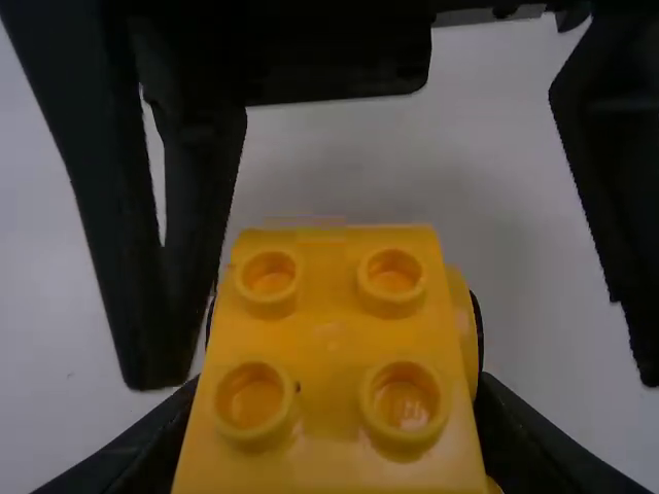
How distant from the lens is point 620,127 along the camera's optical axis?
7.9cm

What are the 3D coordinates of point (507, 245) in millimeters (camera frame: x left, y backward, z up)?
(-58, -137, 2)

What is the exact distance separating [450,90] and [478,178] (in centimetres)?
7.0

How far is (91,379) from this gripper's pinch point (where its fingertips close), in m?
0.070

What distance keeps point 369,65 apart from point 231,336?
0.077 m

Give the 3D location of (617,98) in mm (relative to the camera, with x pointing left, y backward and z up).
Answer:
(-57, -81, 31)

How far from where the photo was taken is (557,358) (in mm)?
110

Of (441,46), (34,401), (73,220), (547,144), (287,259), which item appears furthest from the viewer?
(441,46)

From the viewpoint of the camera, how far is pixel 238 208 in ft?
0.498

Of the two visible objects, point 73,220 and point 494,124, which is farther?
point 494,124

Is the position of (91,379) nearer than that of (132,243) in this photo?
No

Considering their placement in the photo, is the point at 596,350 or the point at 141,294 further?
the point at 596,350

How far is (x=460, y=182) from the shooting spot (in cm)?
15.8

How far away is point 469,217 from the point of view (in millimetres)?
146

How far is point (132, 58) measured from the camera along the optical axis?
6.0 centimetres

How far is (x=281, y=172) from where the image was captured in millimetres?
165

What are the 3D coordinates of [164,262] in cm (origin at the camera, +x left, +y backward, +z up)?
(2.9, -6.7, -0.2)

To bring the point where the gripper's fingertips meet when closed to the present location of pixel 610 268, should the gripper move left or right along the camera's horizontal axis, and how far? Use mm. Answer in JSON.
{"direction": "right", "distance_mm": 50}

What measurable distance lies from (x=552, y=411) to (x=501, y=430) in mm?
41

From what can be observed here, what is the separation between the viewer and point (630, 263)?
0.224 feet

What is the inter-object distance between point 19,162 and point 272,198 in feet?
0.389

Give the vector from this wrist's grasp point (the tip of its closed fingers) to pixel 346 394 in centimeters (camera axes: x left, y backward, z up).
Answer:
(-0.1, 4.6, 1.7)

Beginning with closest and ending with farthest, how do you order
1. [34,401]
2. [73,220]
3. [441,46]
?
1. [34,401]
2. [73,220]
3. [441,46]

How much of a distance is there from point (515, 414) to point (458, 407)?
0.029 meters

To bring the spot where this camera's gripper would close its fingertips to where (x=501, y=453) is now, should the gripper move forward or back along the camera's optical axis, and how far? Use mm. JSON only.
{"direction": "back", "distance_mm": 25}

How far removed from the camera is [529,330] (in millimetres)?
116

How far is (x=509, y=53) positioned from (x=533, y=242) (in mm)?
148
